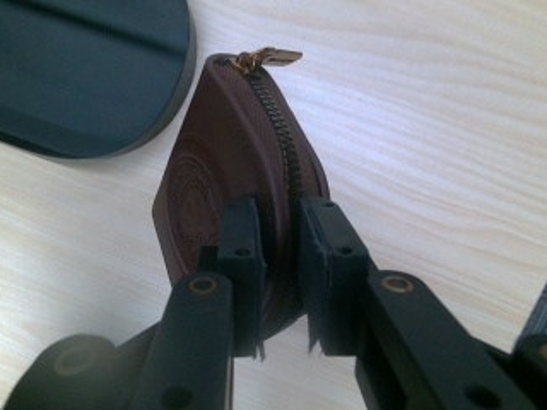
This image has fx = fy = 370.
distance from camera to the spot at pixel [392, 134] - 0.261 m
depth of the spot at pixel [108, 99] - 0.246 m
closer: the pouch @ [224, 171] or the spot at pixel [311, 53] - the pouch @ [224, 171]
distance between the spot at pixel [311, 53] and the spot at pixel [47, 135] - 0.192 m
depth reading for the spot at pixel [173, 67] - 0.246 m
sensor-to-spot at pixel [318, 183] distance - 0.133 m
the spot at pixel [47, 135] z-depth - 0.247 m
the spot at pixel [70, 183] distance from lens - 0.253 m
